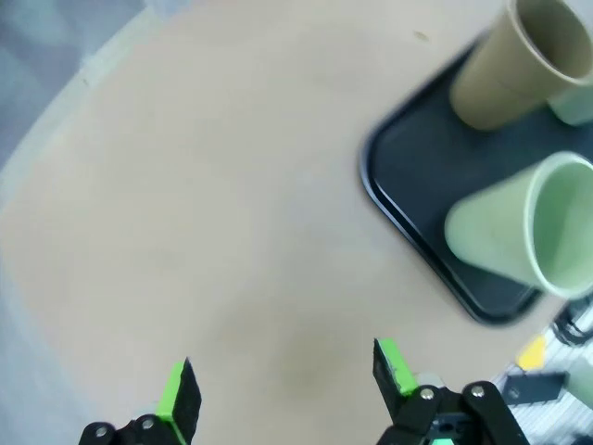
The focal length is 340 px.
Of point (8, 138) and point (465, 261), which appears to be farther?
point (8, 138)

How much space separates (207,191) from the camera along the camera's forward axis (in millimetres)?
330

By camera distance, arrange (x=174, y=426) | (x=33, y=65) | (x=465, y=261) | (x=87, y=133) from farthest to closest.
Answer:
(x=33, y=65), (x=87, y=133), (x=465, y=261), (x=174, y=426)

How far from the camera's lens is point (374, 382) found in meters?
0.319

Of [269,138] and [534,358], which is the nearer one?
[269,138]

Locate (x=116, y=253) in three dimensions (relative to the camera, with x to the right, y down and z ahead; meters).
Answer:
(-0.191, 0.026, 0.335)

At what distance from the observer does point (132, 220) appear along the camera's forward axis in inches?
13.19

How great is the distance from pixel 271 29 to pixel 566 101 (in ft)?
1.155

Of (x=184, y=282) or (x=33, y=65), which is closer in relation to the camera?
(x=184, y=282)

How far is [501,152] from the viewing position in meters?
0.307

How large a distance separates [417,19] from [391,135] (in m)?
0.158

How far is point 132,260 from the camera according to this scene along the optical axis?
1.096 ft

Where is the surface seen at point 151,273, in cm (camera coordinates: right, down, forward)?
(-14.6, 4.7, 33.3)

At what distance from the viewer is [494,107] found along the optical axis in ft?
0.817

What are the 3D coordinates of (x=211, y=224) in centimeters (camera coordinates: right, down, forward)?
(-7.8, -0.5, 32.9)

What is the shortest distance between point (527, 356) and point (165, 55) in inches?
26.74

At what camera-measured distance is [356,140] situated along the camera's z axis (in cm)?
32.1

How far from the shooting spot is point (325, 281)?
0.322 metres

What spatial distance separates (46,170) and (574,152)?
2.162ft

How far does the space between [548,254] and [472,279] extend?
0.100 meters

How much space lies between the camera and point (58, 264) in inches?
13.39

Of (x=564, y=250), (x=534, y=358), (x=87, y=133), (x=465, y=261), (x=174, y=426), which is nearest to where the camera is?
(x=174, y=426)

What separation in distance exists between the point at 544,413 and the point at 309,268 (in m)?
0.570
